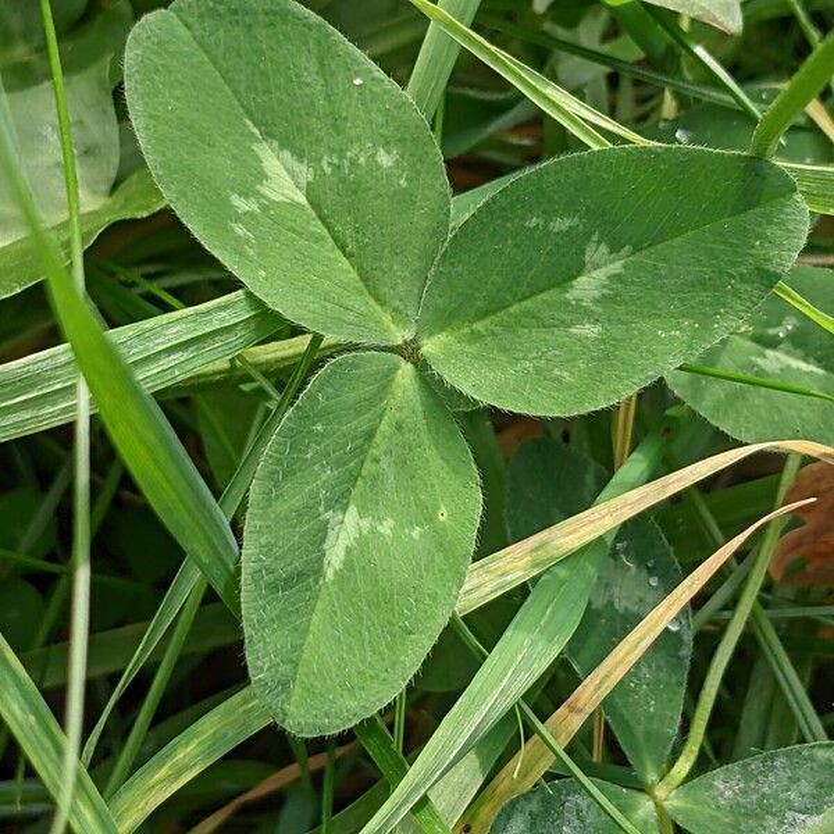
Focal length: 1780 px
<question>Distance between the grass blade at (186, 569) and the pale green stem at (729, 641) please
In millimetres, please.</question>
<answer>~47mm</answer>
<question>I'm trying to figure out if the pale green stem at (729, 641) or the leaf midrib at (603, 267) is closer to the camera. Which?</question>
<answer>The leaf midrib is in front.</answer>
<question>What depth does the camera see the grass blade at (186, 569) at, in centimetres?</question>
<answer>Looks like 13.4cm.</answer>
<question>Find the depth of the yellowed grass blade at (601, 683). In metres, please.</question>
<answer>Maybe 0.138m.</answer>
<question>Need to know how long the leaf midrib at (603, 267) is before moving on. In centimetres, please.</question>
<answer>Around 3.0cm, longest side.</answer>
